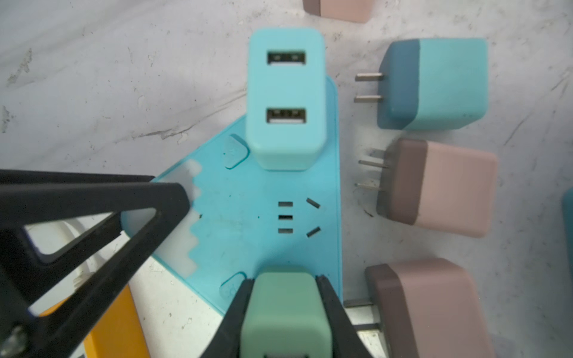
**Question:** Suppose a tracker confused the two and placed the blue plug seen at (434,83) at the blue socket strip's location. In the image, is its error toward the right or left?
**Answer:** left

**Question:** Trimming the image upward from its lower edge, which of the blue socket strip or the blue plug seen at (434,83) is the first to be trimmed off?
**Answer:** the blue socket strip

**Question:** Which sits closer to the frame's right border: the pink plug seen at (440,186) or the blue socket strip?
**Answer:** the pink plug

**Question:** Reading the image line by line, starting at the top like a page of text, which of the green plug seen at (283,309) or the light-blue plug seen at (286,99) comes later?
**Answer:** the green plug

**Question:** Should a centred tool travel towards or away from the left side of the frame to grab the blue plug seen at (434,83)?
**Answer:** away from

**Question:** If the pink plug seen at (440,186) and the light-blue plug seen at (286,99) were swept leftward together in the camera's view, which of the pink plug seen at (440,186) or the light-blue plug seen at (286,99) would be at the back, liable to be bumped from behind?
**Answer:** the pink plug

